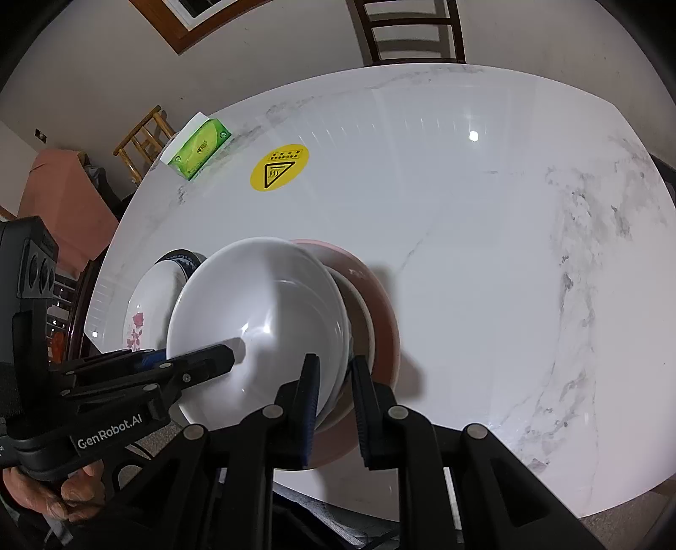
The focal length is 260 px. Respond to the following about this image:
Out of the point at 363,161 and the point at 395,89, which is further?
the point at 395,89

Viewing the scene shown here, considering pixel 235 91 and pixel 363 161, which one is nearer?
pixel 363 161

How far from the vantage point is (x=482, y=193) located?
22.4 cm

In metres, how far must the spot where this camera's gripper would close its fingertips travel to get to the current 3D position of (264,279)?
0.072

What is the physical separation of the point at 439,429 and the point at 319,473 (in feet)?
0.572

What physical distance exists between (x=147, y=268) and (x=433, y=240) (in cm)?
46.9

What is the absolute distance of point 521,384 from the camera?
0.160 meters

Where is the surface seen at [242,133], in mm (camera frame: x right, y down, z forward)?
(-184, -323, 432)

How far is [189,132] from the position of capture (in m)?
0.392

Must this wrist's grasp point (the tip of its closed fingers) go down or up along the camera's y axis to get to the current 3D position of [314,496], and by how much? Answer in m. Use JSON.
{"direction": "down", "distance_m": 0.149}

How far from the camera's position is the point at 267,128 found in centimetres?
40.4

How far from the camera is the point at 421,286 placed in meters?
0.217

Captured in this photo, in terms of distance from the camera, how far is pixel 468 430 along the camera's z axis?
0.212ft

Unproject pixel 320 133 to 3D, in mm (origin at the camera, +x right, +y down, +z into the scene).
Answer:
(-20, -242, 341)

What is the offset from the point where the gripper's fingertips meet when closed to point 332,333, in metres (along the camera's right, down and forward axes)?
(-0.002, -0.014, 0.017)

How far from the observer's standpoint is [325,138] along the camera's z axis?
1.084ft

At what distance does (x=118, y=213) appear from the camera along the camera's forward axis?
6.516 ft

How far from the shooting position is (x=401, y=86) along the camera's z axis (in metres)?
0.331

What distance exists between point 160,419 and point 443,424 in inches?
7.54

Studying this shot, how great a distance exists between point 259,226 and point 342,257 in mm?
195

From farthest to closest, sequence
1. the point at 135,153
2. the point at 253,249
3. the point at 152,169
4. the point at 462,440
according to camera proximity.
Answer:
the point at 135,153 → the point at 152,169 → the point at 253,249 → the point at 462,440

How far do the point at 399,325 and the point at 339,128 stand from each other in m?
0.298

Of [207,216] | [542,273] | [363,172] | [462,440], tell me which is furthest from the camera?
[207,216]

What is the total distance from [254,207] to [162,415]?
0.976 ft

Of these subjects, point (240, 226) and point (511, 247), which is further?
point (240, 226)

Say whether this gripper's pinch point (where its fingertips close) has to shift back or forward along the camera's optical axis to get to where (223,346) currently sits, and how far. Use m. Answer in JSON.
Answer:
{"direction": "forward", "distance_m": 0.020}

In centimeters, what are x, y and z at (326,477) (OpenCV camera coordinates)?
(-0.6, 16.2, 18.8)
